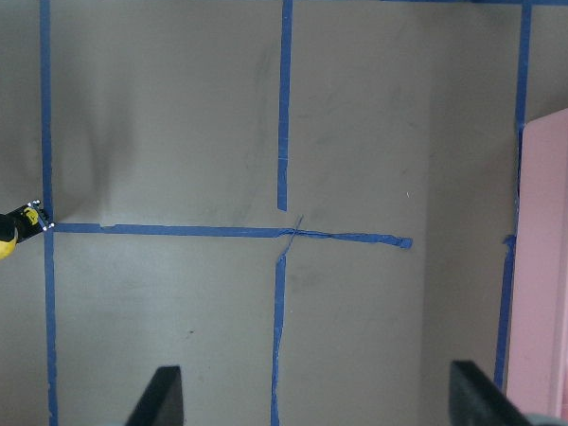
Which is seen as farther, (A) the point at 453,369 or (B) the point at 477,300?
(B) the point at 477,300

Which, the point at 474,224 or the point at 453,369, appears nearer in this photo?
the point at 453,369

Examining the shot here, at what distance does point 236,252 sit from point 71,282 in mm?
178

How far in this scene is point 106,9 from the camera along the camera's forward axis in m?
0.433

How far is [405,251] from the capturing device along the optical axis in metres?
0.456

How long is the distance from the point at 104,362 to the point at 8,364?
4.16 inches

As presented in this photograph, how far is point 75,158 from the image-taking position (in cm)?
44.8

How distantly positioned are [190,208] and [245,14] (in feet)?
0.658

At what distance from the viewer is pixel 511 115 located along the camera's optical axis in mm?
442

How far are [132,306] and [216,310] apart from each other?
9.0cm

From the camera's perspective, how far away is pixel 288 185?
1.476ft

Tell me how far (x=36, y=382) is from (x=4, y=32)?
36.8cm

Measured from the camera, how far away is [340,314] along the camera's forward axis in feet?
1.521

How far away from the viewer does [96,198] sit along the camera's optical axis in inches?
17.81

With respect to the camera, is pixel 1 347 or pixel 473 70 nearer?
pixel 473 70

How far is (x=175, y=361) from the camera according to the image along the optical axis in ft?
1.541

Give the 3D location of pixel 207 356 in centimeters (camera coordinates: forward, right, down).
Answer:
(46.9, -8.2, 15.4)

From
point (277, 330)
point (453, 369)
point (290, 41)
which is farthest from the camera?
point (277, 330)

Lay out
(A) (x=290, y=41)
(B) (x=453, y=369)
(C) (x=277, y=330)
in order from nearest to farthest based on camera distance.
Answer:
(B) (x=453, y=369) → (A) (x=290, y=41) → (C) (x=277, y=330)

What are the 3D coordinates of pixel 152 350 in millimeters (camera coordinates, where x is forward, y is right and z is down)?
(469, -141, 148)

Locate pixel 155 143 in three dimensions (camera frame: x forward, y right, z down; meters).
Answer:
(0.446, -0.130, -0.071)

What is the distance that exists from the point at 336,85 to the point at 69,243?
1.049 ft

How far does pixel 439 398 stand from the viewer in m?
0.472
